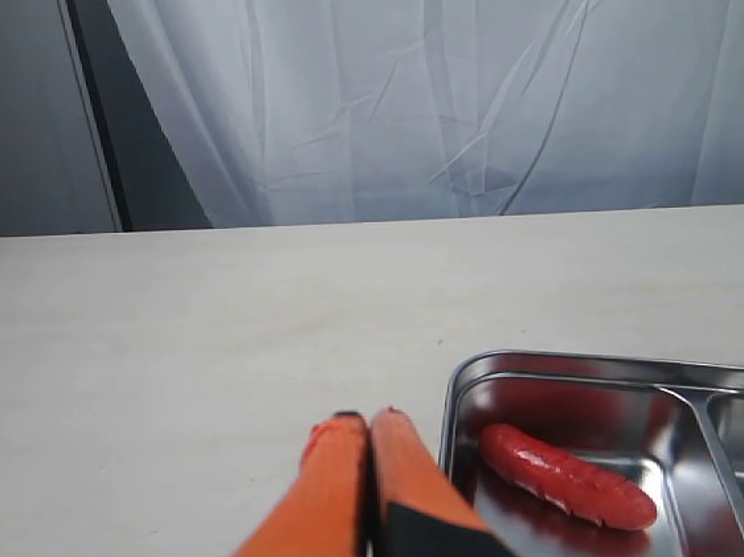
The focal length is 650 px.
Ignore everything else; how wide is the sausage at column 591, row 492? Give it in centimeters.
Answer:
2.6 centimeters
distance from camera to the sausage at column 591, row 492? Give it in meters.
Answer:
0.337 meters
